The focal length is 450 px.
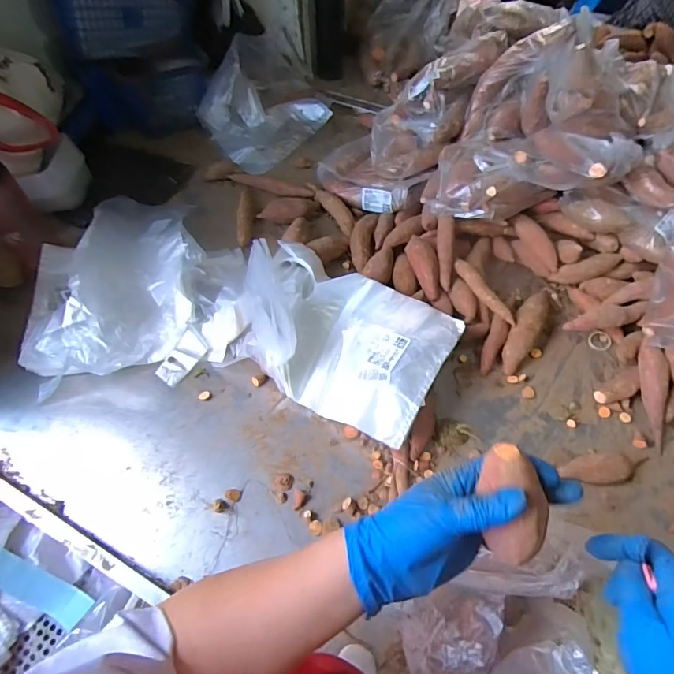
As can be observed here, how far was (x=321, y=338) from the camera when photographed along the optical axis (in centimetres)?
65.2

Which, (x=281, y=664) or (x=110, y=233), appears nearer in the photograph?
(x=281, y=664)

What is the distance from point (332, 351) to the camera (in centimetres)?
63.5

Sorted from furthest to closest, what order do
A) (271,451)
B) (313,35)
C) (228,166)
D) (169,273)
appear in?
(313,35) → (228,166) → (169,273) → (271,451)

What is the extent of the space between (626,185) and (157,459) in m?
0.749

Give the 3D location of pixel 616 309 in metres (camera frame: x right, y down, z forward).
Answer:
(0.404, -0.040, 0.648)

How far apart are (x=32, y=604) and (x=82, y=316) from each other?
638 millimetres

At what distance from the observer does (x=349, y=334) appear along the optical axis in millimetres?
629

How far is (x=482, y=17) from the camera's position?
0.755 metres

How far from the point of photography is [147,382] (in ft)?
2.128

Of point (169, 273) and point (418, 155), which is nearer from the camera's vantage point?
point (169, 273)

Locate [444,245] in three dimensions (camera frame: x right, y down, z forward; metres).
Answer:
(0.171, -0.145, 0.709)

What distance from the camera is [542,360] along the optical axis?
0.665 m

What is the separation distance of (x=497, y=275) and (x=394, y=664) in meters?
0.569

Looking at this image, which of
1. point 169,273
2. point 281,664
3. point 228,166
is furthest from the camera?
point 228,166

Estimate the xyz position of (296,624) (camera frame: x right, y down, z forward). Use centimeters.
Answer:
(-2.8, 19.7, 30.6)

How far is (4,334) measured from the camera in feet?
2.320

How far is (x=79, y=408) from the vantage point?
24.38 inches

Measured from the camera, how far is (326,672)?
1.312 feet

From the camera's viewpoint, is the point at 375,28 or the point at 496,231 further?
the point at 375,28

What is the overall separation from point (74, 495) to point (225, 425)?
20.3 centimetres

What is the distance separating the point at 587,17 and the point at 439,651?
899 mm

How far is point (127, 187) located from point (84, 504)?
57.0cm
